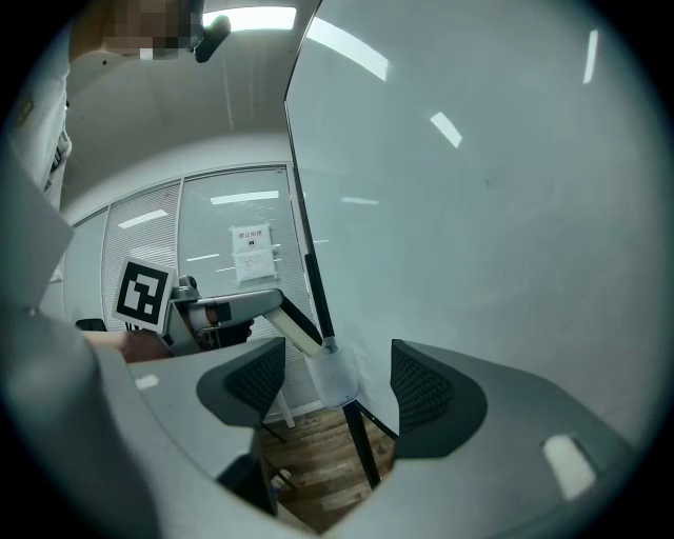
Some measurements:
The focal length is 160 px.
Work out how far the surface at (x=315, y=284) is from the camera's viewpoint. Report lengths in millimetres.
322 mm.
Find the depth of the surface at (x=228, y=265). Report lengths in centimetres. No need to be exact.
113 cm.
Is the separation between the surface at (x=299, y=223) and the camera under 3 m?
Yes.
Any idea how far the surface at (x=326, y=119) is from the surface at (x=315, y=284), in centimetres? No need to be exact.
29 cm.
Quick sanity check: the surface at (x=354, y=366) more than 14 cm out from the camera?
Yes.
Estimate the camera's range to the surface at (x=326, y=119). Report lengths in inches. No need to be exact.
7 in.
